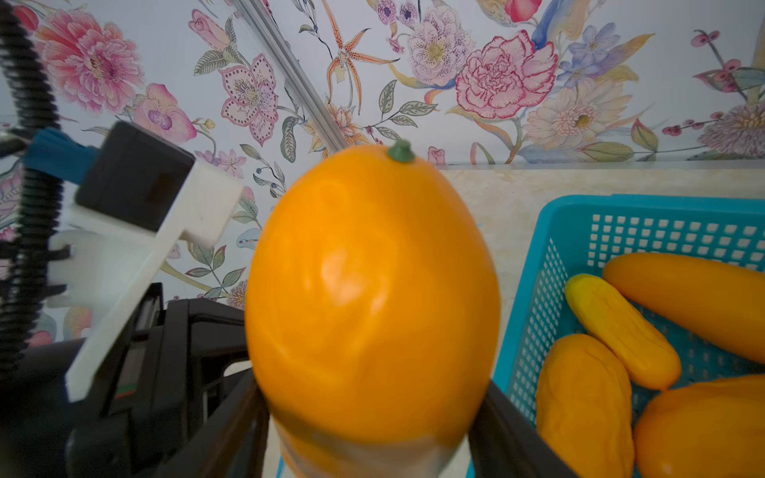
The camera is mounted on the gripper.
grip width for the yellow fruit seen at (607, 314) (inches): 2
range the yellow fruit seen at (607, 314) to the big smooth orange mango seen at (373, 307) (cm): 34
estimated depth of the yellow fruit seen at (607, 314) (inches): 11
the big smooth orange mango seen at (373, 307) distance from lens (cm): 6
